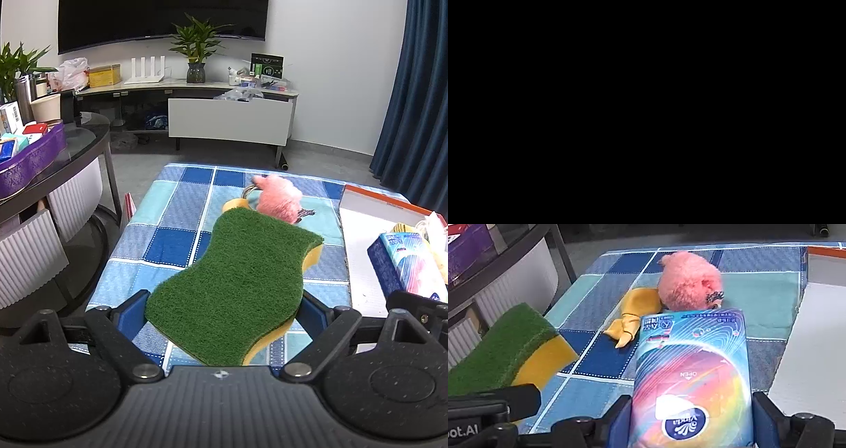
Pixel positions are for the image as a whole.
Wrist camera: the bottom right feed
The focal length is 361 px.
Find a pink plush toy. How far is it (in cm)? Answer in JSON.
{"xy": [689, 283], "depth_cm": 36.7}
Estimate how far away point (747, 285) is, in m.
0.453
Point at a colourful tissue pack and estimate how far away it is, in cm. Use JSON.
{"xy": [691, 384], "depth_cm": 13.5}
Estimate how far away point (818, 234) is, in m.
1.367
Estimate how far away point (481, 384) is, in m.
0.176
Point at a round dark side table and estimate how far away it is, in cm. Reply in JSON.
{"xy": [448, 302], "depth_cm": 49.6}
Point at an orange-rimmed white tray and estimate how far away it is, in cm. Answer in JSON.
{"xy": [826, 287], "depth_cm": 41.1}
